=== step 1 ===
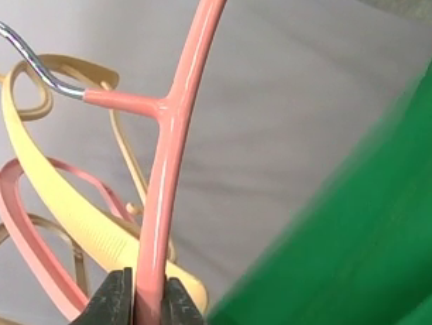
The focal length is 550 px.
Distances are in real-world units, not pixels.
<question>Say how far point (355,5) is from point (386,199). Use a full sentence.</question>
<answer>Point (386,199) lies at a distance from point (355,5) of about 65.2 cm.</answer>
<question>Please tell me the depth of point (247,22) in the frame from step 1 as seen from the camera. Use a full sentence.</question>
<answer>Seen from the camera, point (247,22) in the frame from step 1 lies at a depth of 70.7 cm.</answer>
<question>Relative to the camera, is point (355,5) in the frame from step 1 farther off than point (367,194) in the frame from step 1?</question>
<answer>Yes.</answer>
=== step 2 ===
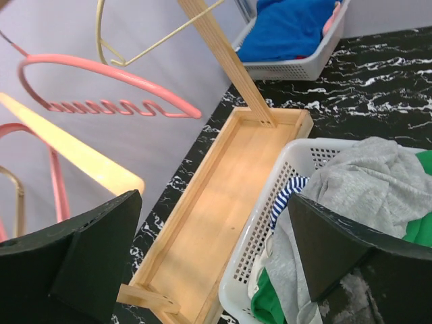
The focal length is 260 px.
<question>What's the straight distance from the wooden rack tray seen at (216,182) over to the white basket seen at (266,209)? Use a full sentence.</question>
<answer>distance from the wooden rack tray seen at (216,182) to the white basket seen at (266,209) is roughly 24.2 cm</answer>
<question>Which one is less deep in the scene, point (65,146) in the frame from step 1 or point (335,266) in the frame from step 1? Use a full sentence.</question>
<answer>Of the two, point (65,146) in the frame from step 1 and point (335,266) in the frame from step 1, the one nearest the camera is point (335,266) in the frame from step 1.</answer>
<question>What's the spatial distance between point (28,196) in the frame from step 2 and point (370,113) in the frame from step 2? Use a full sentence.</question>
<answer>Taking depth into account, point (28,196) in the frame from step 2 and point (370,113) in the frame from step 2 are 79.8 cm apart.</answer>
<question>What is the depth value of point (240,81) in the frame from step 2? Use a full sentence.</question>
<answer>The range from the camera to point (240,81) in the frame from step 2 is 61.2 cm.</answer>
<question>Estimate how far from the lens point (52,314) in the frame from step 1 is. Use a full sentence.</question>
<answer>The distance between the lens and point (52,314) in the frame from step 1 is 67.0 cm.</answer>
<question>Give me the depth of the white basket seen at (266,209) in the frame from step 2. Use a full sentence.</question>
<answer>The z-distance from the camera to the white basket seen at (266,209) in the frame from step 2 is 50.8 cm.</answer>
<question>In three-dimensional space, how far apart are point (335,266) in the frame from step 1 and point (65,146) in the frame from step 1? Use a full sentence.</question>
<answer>distance from point (335,266) in the frame from step 1 to point (65,146) in the frame from step 1 is roughly 55.4 cm</answer>
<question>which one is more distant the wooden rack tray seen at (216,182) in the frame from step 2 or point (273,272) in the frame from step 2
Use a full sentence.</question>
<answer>Checking the wooden rack tray seen at (216,182) in the frame from step 2 against point (273,272) in the frame from step 2, the farther from the camera turns out to be the wooden rack tray seen at (216,182) in the frame from step 2.</answer>
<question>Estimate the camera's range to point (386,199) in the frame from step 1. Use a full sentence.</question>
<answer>The distance between the lens and point (386,199) in the frame from step 1 is 15.1 cm.</answer>
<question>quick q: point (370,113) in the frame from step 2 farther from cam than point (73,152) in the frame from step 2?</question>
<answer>Yes.</answer>
